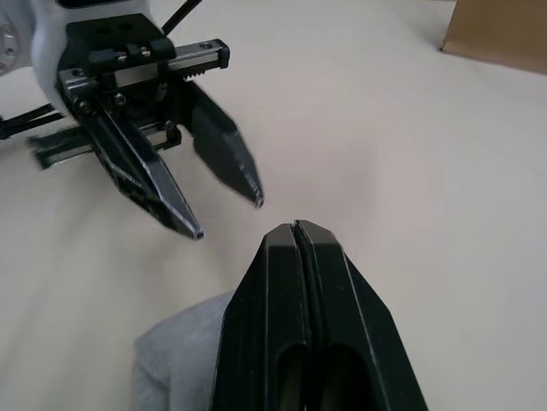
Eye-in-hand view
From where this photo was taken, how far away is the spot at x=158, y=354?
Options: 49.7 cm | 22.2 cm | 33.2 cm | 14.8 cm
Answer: 14.8 cm
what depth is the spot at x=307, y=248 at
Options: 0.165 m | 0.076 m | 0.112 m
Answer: 0.076 m
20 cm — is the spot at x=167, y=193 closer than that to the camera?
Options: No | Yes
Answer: Yes
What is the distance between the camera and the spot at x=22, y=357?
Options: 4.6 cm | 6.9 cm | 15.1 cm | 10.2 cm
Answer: 15.1 cm
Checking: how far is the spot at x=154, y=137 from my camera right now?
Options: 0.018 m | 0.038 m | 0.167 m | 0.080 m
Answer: 0.167 m
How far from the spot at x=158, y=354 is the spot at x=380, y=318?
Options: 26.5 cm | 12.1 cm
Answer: 12.1 cm
